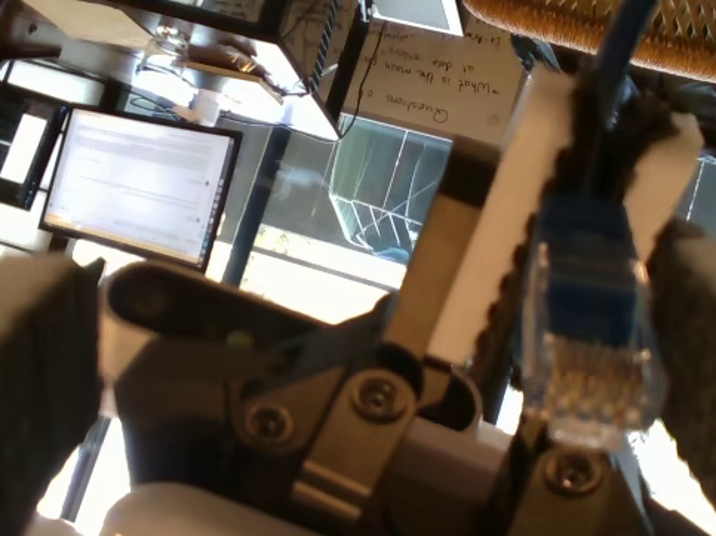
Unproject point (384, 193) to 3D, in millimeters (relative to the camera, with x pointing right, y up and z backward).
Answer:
(89, 250, -3006)

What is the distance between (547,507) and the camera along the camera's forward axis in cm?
12.1

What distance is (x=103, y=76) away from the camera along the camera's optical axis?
7.514 feet

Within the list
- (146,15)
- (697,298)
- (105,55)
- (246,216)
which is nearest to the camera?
(697,298)

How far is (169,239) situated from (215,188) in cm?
16.3

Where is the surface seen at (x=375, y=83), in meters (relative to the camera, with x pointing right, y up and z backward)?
(0.047, 0.487, -2.379)

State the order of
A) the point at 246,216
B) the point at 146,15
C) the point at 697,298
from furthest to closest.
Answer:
the point at 246,216
the point at 146,15
the point at 697,298

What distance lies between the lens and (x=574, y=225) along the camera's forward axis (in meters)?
0.107

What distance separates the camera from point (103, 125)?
2.243 meters

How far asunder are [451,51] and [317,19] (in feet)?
1.823

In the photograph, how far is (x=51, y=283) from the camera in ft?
0.364

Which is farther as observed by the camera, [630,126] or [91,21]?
[91,21]

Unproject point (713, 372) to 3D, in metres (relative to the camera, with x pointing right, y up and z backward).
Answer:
(0.040, -0.012, -0.101)

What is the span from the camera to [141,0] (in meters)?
1.716

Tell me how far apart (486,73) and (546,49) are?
0.419 metres

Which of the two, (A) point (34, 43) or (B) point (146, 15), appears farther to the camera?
(A) point (34, 43)

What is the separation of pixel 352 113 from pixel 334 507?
89.62 inches

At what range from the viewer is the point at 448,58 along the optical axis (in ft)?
7.729

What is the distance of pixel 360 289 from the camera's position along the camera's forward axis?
3.188 metres

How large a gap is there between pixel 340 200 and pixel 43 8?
1.333m

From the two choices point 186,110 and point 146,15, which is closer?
point 146,15

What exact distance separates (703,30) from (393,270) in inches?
78.10

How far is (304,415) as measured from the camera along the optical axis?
0.406 ft
